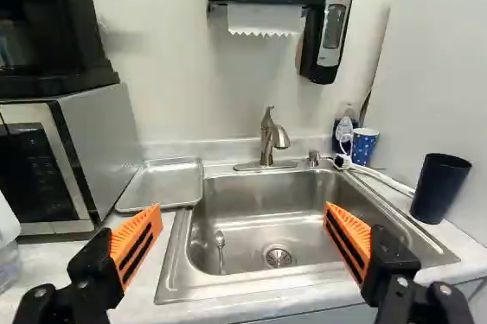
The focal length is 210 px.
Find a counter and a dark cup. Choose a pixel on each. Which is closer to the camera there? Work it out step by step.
Counter: pixel (47, 262), depth ≈ 43.0 cm
Dark cup: pixel (440, 190), depth ≈ 48.2 cm
Comparison: 43.0 < 48.2
Closer to the camera: counter
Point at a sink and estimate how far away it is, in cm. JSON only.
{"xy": [254, 225], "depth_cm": 80.7}
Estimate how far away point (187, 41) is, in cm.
70.3
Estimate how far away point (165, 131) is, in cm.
82.4
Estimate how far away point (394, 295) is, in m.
0.097
